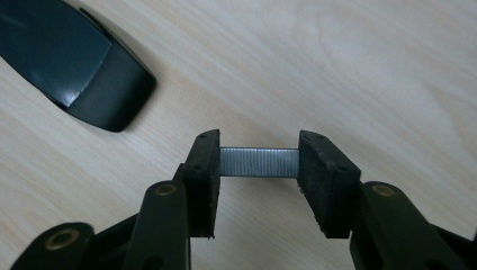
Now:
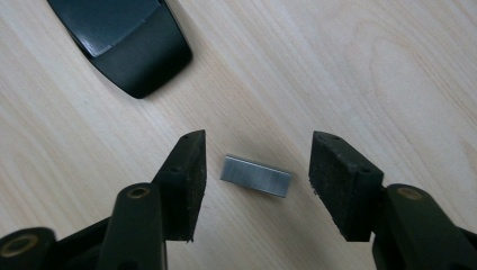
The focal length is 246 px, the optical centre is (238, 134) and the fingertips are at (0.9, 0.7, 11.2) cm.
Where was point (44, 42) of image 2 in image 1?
[24, 106]
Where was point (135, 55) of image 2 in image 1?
[103, 94]
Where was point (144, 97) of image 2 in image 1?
[124, 129]
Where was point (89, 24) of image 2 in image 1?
[56, 79]
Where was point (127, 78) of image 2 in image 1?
[102, 116]
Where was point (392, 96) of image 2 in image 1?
[348, 62]
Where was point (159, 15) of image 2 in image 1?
[113, 53]
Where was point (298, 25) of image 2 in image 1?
[243, 23]
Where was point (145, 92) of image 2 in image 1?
[123, 124]
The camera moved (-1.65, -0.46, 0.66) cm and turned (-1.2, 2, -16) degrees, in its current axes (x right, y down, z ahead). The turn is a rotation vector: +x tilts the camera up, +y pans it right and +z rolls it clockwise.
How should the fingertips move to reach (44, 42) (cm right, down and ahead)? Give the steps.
In image 1: (24, 106)
Lens distortion: small
Corrected for the turn = (24, 106) rotated by (1.2, -2, 16) degrees = (25, 39)
Shift in x = 25 - 44 = -19 px
Pixels from centre = 25 - 238 = -213 px
Depth = (focal length * move right - pixels from centre * move ahead) / shift = (246 * (-1.65) - (-213) * 0.66) / (-19) = (-405.9 - (-140.58)) / (-19) = -265.32 / (-19) = 14.0 cm
Right of the camera: about -11.2 cm
Down from the camera: about -5.3 cm
Offset = (right, down, depth) - fingertips = (-11.2, -5.3, 14.0) - (0.9, 0.7, 11.2) = (-12.1, -6.0, 2.8) cm
Would the fingertips close on that exact spot? no
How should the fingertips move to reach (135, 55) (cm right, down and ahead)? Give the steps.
In image 1: (103, 94)
Lens distortion: small
Corrected for the turn = (103, 94) rotated by (1.2, -2, 16) degrees = (108, 50)
Shift in x = 108 - 135 = -27 px
Pixels from centre = 108 - 238 = -130 px
Depth = (focal length * move right - pixels from centre * move ahead) / shift = (246 * (-1.65) - (-130) * 0.66) / (-27) = (-405.9 - (-85.8)) / (-27) = -320.1 / (-27) = 11.9 cm
Right of the camera = (x - centre x) * depth / focal length = (135 - 238) * 11.9 / 246 = -5.0 cm
Down from the camera = (y - centre y) * depth / focal length = (55 - 134) * 11.9 / 246 = -3.8 cm
Offset = (right, down, depth) - fingertips = (-5.0, -3.8, 11.9) - (0.9, 0.7, 11.2) = (-5.9, -4.5, 0.7) cm
Would the fingertips close on that exact spot? no
